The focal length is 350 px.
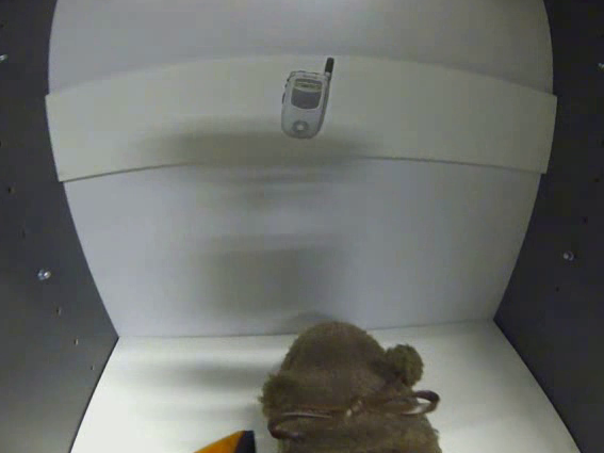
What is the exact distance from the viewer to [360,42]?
180 millimetres

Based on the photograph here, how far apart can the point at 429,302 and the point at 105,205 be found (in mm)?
255

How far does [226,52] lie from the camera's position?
17.7 centimetres

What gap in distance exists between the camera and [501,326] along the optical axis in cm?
26.4

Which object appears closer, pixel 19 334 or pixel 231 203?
pixel 19 334

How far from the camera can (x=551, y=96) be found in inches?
7.30

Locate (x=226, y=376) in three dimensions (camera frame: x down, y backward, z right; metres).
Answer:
(0.119, -0.220, -0.054)

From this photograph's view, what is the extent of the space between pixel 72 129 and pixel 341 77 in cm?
16.8

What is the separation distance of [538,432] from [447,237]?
0.174m

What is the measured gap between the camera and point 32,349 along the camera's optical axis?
0.145 m

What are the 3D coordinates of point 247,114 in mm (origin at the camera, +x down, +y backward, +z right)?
(-76, -193, -31)

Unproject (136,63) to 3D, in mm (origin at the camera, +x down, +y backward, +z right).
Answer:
(-118, -172, -97)

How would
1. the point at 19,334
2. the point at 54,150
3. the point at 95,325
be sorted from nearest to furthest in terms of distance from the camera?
the point at 19,334 → the point at 54,150 → the point at 95,325

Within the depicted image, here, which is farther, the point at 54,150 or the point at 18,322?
the point at 54,150

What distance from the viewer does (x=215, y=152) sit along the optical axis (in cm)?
20.1

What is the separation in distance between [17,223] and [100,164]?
0.224 feet

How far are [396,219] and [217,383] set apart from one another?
17.9 cm

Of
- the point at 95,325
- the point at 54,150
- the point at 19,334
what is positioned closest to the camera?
the point at 19,334

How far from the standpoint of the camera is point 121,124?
0.187 meters

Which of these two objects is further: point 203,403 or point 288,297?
point 288,297

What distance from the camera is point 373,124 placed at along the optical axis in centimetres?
20.0

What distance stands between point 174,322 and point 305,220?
140 mm

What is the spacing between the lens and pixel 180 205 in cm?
21.4
